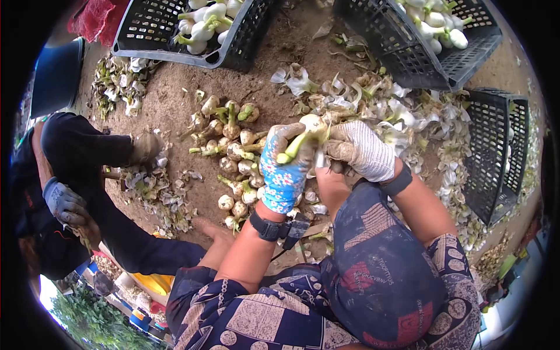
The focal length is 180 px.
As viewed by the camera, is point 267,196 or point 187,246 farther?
point 187,246

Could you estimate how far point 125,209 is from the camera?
2.395 ft

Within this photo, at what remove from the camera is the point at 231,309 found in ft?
0.57

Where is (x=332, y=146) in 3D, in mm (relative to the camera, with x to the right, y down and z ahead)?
(65, -40, 226)

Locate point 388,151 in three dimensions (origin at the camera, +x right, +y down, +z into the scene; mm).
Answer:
(150, -36, 221)

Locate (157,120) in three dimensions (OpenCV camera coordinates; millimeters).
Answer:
(-432, -197, 488)

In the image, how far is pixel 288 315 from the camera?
174 mm

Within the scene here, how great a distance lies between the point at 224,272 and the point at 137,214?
2.714ft

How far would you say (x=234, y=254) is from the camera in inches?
11.26

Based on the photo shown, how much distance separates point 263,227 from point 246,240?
39mm

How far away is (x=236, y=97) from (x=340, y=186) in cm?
36.1

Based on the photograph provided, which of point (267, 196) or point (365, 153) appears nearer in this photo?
point (365, 153)

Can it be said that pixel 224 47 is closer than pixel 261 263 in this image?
Yes

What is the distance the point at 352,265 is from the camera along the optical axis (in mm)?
182

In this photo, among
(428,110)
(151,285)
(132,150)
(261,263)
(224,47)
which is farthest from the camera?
(151,285)

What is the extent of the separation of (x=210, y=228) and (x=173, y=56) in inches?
22.10

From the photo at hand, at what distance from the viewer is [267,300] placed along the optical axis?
199mm

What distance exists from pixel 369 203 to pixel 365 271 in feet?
0.33

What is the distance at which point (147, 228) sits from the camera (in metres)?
0.77

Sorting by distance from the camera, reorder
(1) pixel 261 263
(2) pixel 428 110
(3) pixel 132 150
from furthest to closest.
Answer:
(3) pixel 132 150, (2) pixel 428 110, (1) pixel 261 263

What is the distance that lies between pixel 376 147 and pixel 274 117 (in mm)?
312

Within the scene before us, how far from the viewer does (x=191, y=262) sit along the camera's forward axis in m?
0.65

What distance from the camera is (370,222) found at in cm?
21.0
